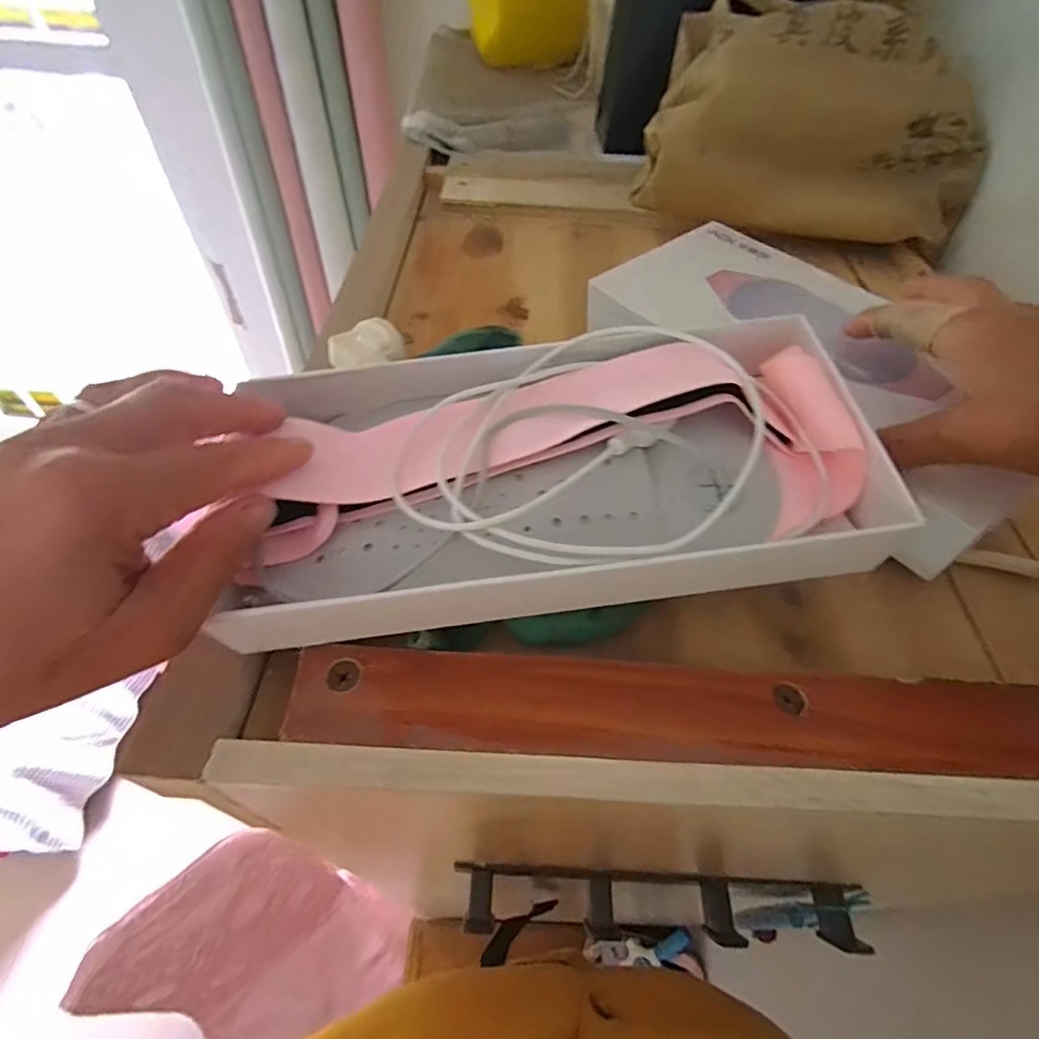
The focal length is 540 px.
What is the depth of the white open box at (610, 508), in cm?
23.1
